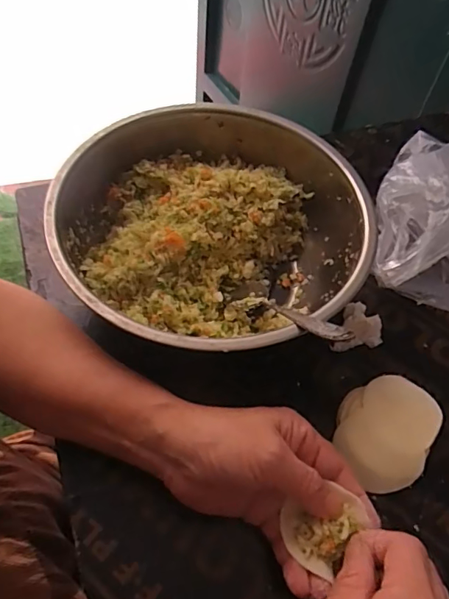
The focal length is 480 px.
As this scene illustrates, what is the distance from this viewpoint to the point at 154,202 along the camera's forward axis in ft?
1.40

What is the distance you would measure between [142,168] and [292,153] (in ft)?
0.46

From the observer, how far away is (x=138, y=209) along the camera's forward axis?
0.42m

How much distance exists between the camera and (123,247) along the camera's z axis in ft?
1.28

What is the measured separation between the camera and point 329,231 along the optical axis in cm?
43.0

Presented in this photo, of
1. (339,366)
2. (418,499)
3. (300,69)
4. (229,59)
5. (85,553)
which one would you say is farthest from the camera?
(229,59)

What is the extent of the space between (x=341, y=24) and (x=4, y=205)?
3.549ft

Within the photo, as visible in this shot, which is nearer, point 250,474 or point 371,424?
point 250,474

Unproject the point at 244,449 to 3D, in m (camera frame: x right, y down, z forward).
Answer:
(0.011, 0.087, 0.277)

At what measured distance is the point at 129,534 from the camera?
31.8 cm

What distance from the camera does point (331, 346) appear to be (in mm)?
397

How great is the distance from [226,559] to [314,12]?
32.09 inches

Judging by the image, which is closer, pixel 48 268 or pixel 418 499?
pixel 418 499

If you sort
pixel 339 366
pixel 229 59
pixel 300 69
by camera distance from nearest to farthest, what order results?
pixel 339 366 → pixel 300 69 → pixel 229 59

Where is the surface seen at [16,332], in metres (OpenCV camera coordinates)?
(-0.144, 0.023, 0.331)

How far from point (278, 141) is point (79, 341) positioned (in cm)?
25.8

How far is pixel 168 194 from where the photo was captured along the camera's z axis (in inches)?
16.62

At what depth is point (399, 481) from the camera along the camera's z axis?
1.121ft

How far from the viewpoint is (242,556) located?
31.2 centimetres

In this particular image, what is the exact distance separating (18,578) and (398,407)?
27.1 cm

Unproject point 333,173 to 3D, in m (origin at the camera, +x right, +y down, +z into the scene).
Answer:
(0.095, -0.110, 0.415)

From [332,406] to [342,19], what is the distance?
649 millimetres

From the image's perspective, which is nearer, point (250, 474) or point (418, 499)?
point (250, 474)
